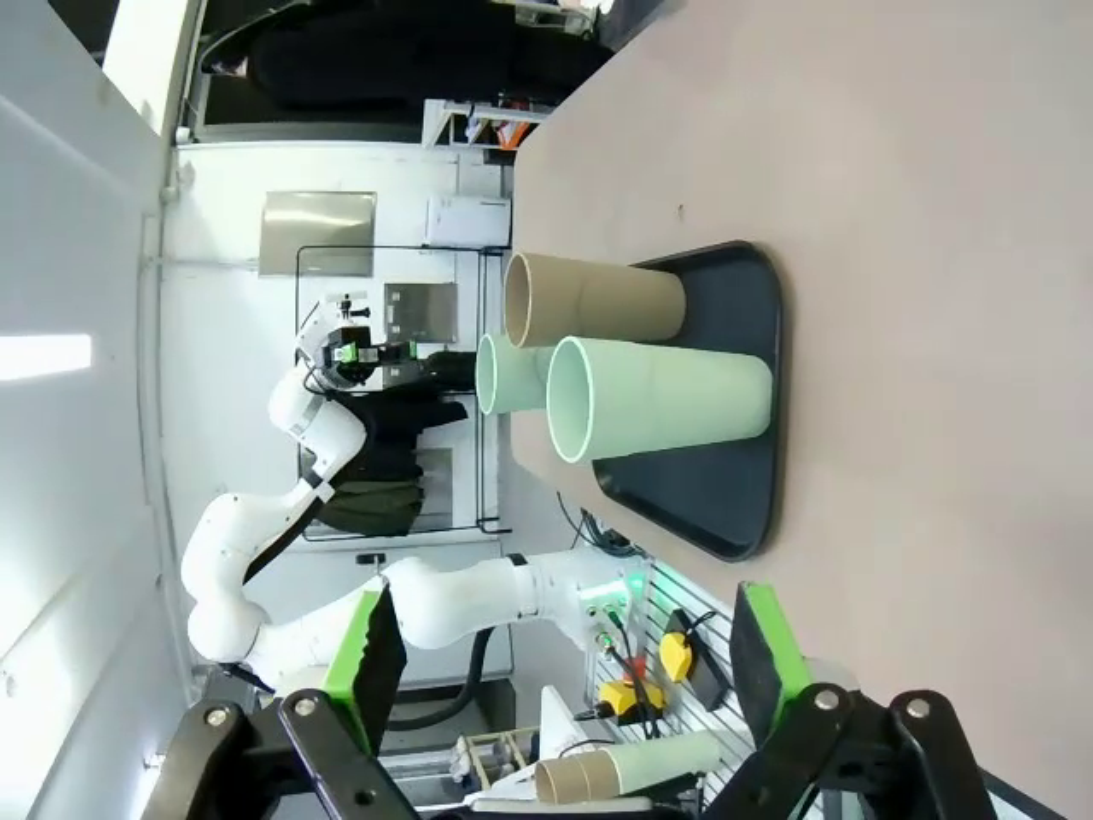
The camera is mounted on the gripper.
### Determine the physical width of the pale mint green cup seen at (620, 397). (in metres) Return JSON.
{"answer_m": 0.071}

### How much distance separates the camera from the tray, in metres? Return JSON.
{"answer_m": 0.539}

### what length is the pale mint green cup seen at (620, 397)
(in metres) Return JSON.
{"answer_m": 0.169}

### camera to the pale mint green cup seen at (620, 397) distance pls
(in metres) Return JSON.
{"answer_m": 0.396}

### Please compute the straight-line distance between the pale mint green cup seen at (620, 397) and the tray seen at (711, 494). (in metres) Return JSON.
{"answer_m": 0.191}

